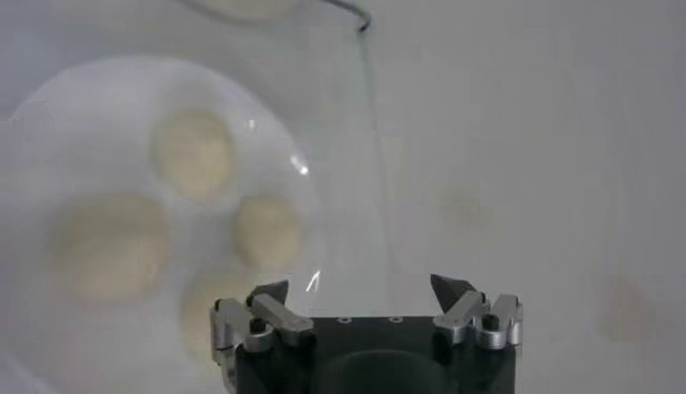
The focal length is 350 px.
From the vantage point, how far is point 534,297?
1.558 feet

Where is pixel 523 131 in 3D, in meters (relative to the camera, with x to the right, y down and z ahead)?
(0.249, -0.102, 0.492)

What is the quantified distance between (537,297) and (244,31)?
1.694 ft

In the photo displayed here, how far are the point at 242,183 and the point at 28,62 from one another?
0.646 feet

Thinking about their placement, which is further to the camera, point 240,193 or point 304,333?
point 240,193

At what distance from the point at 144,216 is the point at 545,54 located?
0.530 metres

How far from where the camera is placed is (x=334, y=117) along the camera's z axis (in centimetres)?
55.8

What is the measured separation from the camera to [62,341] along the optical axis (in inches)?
9.59

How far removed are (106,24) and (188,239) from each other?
0.676 ft

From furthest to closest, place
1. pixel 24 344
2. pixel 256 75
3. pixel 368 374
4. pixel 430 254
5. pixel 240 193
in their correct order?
pixel 430 254 → pixel 256 75 → pixel 240 193 → pixel 24 344 → pixel 368 374

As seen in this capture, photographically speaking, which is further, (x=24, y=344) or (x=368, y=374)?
(x=24, y=344)

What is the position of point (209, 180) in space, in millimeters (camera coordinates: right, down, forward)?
(-139, -24, 359)

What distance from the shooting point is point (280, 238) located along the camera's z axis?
1.363ft

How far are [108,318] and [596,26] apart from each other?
2.043 feet

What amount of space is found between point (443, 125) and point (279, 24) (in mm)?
289

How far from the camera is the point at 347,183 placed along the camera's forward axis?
0.551 m

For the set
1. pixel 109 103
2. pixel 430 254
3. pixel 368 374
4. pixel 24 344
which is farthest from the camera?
pixel 430 254

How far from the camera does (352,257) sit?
1.731 ft

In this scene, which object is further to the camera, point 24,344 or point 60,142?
point 60,142

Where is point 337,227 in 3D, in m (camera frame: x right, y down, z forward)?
(-0.013, 0.035, 0.513)

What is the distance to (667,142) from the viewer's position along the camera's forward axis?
400mm

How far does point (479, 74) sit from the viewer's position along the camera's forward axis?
0.533 meters

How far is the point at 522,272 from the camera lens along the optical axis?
0.485 m
